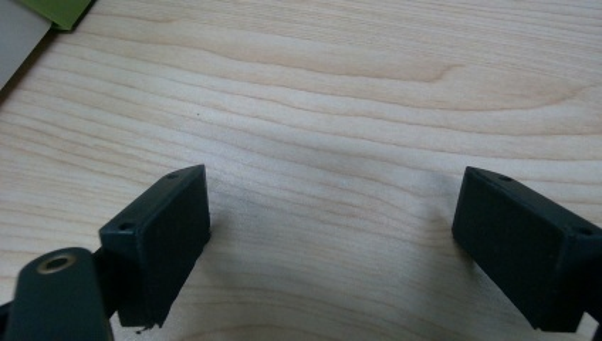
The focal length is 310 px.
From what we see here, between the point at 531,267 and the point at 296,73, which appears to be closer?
the point at 531,267

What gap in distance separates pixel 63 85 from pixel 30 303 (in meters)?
0.119

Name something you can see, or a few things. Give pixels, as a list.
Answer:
- green box (61, 12)

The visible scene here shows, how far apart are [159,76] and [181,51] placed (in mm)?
16

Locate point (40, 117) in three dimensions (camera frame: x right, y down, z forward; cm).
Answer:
(-10.5, -2.1, 12.4)

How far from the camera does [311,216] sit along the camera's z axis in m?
0.103

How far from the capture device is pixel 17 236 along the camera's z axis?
0.101 meters

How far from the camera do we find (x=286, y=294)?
0.092m

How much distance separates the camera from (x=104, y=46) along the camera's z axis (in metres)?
0.143

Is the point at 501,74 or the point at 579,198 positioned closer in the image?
the point at 579,198

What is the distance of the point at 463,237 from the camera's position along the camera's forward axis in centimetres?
9.4

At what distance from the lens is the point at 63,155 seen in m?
0.115

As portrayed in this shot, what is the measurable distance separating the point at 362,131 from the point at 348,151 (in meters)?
0.011

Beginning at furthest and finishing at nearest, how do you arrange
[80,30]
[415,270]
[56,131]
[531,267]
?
[80,30], [56,131], [415,270], [531,267]

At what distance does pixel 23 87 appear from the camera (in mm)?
131

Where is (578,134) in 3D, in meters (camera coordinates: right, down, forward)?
(0.106, -0.014, 0.117)

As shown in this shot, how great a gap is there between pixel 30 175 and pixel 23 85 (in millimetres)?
48

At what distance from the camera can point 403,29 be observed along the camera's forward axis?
0.145 m
